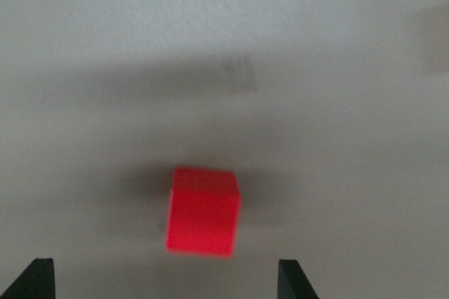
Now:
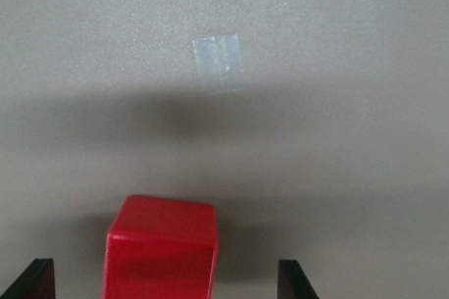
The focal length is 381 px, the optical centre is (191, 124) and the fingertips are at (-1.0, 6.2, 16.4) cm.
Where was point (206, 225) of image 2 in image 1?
[231, 183]
